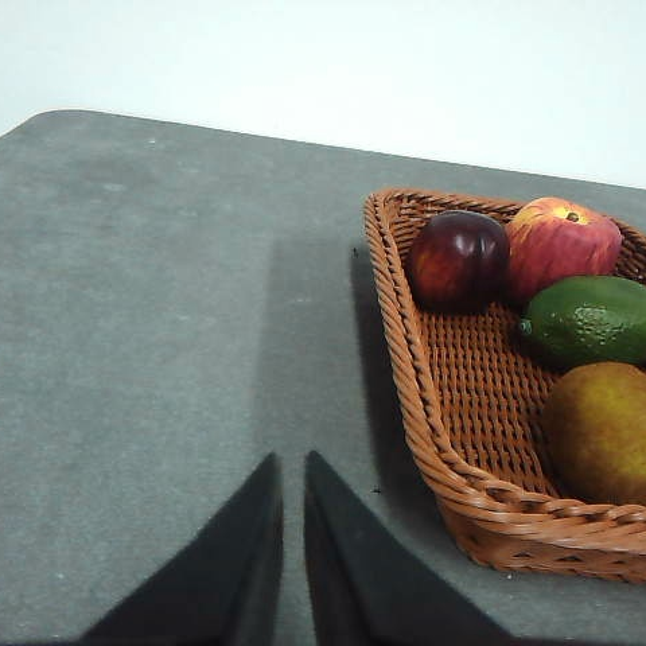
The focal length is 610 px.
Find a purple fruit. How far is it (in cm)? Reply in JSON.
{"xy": [459, 260], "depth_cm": 36.6}
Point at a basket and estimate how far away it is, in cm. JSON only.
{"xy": [419, 390], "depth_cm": 24.1}
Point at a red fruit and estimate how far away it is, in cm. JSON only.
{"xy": [563, 245], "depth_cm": 36.6}
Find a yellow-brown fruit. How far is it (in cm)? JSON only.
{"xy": [623, 434], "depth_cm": 25.1}
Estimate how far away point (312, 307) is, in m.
0.40
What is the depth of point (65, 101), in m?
0.68
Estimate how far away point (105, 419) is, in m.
0.29
